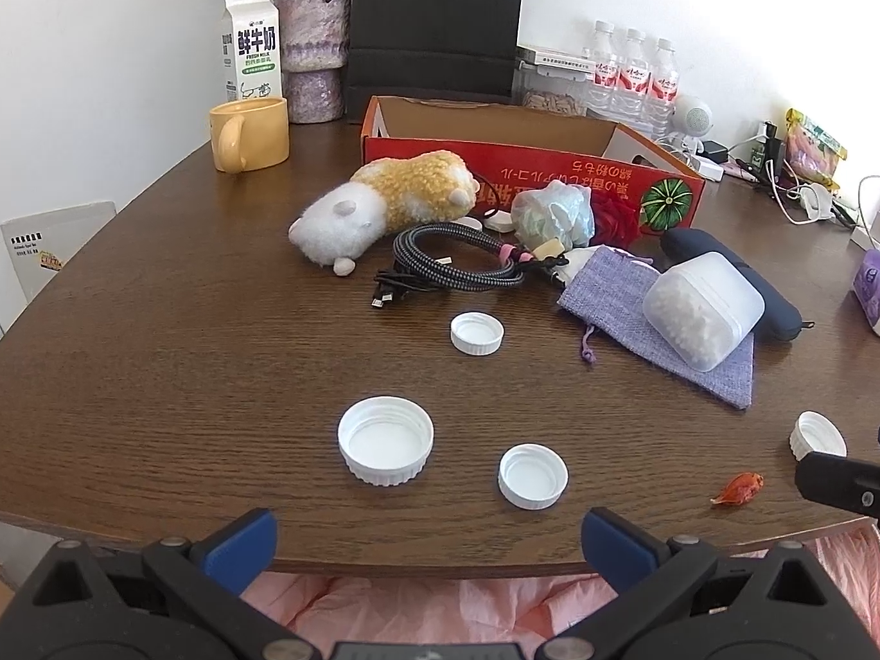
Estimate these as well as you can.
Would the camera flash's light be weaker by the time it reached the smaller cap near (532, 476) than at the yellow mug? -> no
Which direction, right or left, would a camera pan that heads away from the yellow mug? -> right
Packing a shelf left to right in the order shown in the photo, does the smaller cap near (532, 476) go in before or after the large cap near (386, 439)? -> after
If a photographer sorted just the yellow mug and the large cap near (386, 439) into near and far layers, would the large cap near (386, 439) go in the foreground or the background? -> the foreground
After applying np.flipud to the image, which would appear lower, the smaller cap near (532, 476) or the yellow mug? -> the yellow mug
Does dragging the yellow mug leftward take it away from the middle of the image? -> yes
